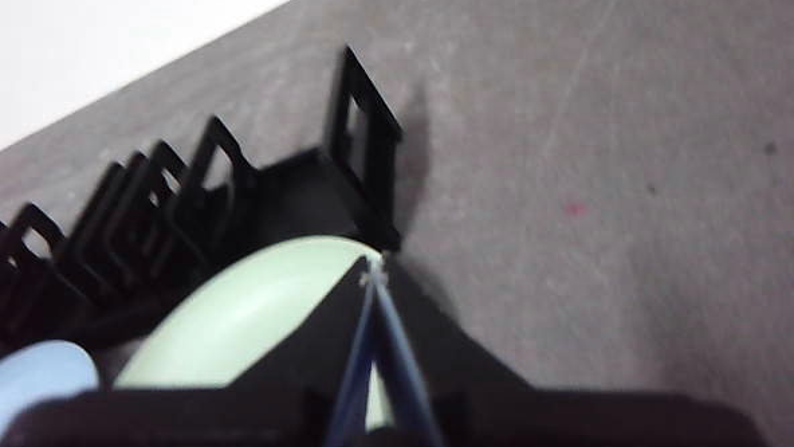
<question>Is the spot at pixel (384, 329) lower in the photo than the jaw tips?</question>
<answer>yes</answer>
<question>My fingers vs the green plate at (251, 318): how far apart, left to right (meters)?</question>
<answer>left 0.065 meters</answer>
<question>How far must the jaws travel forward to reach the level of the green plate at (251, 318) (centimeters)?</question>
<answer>15.0 centimeters</answer>
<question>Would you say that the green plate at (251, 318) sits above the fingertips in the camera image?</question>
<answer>no</answer>
